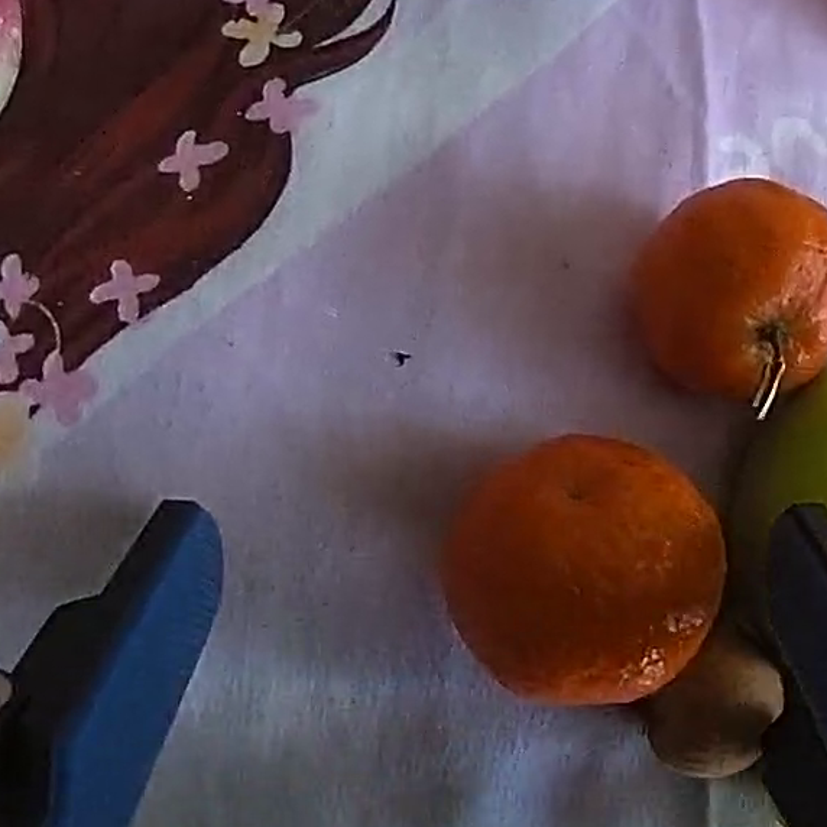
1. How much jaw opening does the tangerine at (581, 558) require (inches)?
1.6 inches
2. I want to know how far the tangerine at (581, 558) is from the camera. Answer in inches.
4.4 inches
